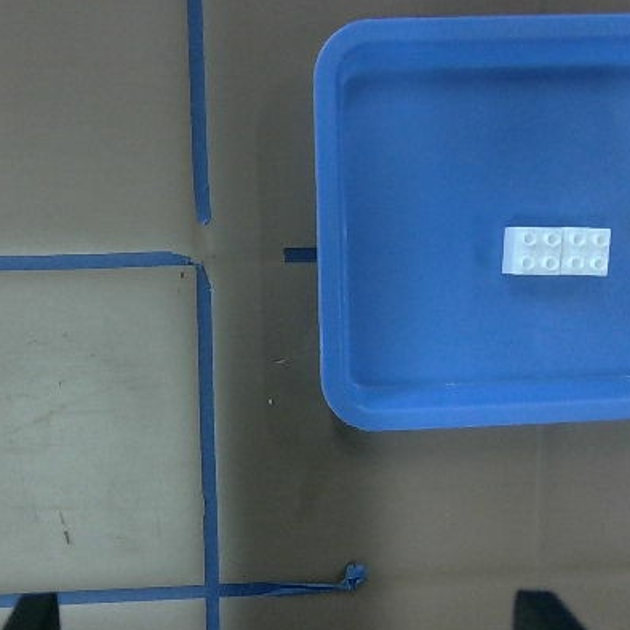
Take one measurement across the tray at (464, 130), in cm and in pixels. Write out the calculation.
Real size ≈ 26.2 cm
Opposite edges: (526, 16), (534, 422)
Size in pixels = √((534 − 526)² + (422 − 16)²) = 406 px
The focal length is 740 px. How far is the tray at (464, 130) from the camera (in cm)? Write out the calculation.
Distance from the camera = focal length × real size ÷ size in pixels = 740 × 26.2 ÷ 406 = 47.8 cm
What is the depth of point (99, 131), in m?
0.497
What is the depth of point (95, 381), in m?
0.515
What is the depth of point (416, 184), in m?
0.509
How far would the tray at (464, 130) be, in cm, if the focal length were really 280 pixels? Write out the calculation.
Distance from the camera = focal length × real size ÷ size in pixels = 280 × 26.2 ÷ 406 = 18.1 cm
